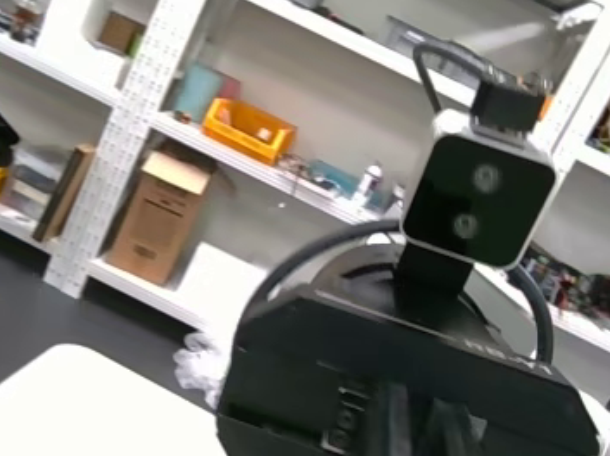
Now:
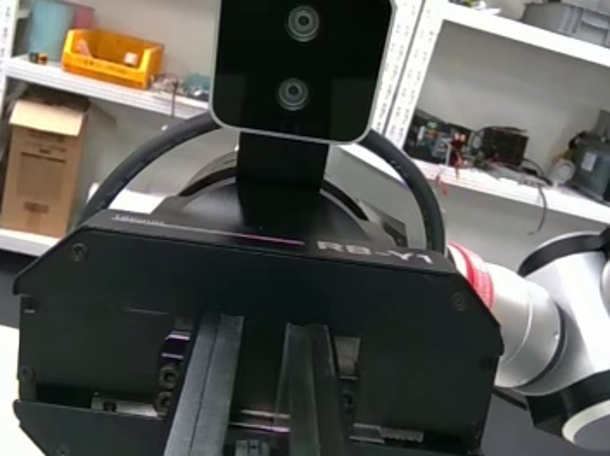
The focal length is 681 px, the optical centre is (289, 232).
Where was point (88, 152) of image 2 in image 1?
[204, 212]
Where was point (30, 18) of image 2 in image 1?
[183, 79]
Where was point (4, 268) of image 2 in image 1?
[102, 301]
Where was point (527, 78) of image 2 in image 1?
out of view
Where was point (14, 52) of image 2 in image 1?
[162, 107]
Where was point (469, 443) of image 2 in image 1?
moved
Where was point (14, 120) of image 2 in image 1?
[146, 168]
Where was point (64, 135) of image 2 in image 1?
[187, 191]
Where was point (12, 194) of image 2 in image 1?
[126, 235]
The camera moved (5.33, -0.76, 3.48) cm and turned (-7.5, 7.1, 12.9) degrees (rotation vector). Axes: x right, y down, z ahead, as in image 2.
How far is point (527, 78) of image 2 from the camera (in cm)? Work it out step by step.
Match in image 1: out of view, so can't triangulate
Estimated depth ≈ 303.7 cm
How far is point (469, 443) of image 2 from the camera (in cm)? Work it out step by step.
Match in image 1: it moved, so can't triangulate
Estimated depth ≈ 17.1 cm
